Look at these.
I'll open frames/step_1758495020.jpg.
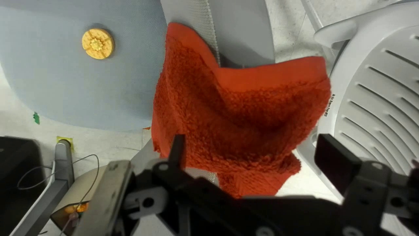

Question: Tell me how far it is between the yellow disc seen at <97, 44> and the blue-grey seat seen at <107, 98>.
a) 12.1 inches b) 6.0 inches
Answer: b) 6.0 inches

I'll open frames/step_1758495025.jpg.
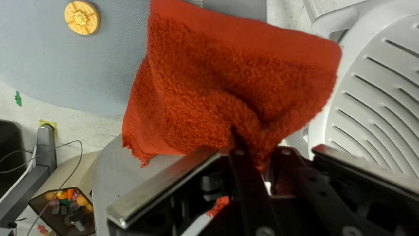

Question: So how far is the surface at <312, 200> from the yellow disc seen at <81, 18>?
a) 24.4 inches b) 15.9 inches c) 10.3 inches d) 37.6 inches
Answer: a) 24.4 inches

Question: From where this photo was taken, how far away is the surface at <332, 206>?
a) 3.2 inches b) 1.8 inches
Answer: a) 3.2 inches

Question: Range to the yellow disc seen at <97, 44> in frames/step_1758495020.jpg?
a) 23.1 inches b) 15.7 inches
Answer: a) 23.1 inches

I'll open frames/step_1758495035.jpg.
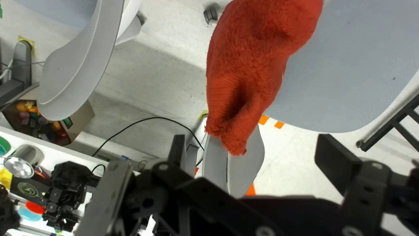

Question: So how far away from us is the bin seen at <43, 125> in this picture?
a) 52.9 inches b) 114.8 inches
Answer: a) 52.9 inches

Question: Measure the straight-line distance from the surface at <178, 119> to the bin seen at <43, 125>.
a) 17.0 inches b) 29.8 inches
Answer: b) 29.8 inches

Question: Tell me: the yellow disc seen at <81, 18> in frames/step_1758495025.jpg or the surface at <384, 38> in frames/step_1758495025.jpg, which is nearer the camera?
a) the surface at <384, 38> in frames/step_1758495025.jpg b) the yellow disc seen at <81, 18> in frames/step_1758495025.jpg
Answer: a) the surface at <384, 38> in frames/step_1758495025.jpg

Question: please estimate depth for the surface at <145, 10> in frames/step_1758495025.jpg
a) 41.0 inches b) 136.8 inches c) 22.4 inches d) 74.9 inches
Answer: c) 22.4 inches

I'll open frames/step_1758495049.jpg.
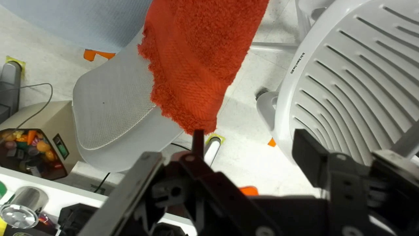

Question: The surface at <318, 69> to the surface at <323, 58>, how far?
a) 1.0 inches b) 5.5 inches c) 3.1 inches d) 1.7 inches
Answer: a) 1.0 inches

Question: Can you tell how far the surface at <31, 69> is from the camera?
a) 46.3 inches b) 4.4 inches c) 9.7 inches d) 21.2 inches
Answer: a) 46.3 inches

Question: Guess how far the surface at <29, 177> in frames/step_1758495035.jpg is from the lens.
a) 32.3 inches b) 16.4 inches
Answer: a) 32.3 inches

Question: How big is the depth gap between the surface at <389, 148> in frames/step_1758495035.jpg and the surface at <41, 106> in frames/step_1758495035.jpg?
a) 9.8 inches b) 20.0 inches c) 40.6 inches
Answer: c) 40.6 inches

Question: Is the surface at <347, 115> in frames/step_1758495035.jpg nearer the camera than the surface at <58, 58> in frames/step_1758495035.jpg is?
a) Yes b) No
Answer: b) No

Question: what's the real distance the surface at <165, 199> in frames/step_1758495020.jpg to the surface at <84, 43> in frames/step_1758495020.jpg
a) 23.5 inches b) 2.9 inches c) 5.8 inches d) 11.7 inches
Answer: a) 23.5 inches

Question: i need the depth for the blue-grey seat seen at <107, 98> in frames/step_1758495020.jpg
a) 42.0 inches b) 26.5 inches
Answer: b) 26.5 inches

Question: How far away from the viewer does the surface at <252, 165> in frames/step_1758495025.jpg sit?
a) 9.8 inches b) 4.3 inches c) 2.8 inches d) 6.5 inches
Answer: b) 4.3 inches

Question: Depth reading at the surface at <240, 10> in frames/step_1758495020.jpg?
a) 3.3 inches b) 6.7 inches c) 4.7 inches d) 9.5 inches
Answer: b) 6.7 inches

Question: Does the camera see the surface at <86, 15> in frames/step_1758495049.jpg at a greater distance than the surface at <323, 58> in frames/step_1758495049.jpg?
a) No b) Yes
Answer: b) Yes

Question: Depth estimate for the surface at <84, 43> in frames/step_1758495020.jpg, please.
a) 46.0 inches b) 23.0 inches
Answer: b) 23.0 inches

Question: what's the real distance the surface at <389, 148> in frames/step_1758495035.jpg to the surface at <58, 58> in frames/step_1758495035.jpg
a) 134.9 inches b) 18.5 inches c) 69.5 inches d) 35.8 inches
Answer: c) 69.5 inches

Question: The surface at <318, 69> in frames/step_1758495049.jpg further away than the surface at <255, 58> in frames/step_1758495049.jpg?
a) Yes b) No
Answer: b) No

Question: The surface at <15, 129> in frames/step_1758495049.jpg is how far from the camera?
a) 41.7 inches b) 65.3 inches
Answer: a) 41.7 inches

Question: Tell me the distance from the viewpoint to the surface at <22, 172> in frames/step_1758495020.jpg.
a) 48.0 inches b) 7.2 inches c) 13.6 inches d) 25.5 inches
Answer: a) 48.0 inches

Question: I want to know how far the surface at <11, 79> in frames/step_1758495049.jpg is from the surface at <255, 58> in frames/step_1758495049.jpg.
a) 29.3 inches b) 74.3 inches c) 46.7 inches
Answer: c) 46.7 inches

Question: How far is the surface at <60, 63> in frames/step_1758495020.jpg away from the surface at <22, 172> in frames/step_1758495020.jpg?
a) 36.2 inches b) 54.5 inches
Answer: a) 36.2 inches

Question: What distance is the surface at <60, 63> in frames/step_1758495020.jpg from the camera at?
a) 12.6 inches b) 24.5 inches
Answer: b) 24.5 inches

